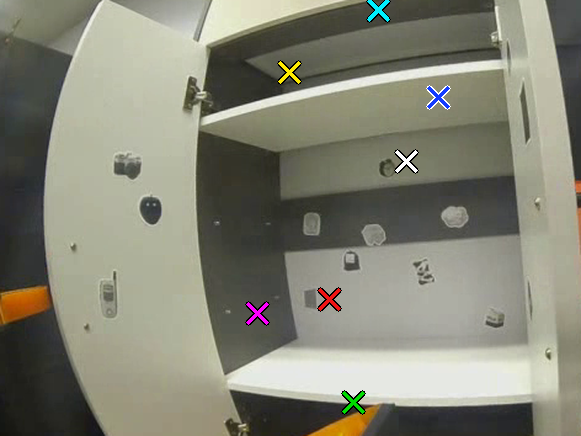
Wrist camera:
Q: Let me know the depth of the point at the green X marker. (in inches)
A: ~23.3 inches
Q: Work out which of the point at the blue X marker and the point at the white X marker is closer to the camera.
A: the point at the blue X marker
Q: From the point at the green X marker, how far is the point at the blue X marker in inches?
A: ~24.0 inches
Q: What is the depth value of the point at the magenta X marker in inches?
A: ~36.5 inches
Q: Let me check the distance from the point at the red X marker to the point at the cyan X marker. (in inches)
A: ~30.5 inches
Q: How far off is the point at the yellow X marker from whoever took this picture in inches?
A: ~39.5 inches
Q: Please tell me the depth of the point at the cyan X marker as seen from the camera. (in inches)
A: ~26.1 inches
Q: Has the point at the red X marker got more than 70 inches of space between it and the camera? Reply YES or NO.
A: NO
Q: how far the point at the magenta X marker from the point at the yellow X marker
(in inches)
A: ~26.9 inches
